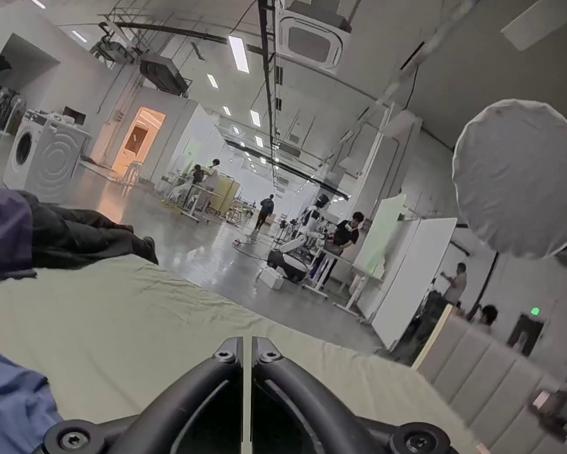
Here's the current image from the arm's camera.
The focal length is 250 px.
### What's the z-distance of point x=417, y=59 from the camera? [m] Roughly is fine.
The depth is 3.20 metres.

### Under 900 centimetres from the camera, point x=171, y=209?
Yes.

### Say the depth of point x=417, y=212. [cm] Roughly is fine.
I'd say 669 centimetres.

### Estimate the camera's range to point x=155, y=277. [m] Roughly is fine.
It's about 0.82 metres away.

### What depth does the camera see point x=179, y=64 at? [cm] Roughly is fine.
I'd estimate 585 centimetres.

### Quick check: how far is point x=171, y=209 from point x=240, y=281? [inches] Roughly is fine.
I'd say 128 inches.

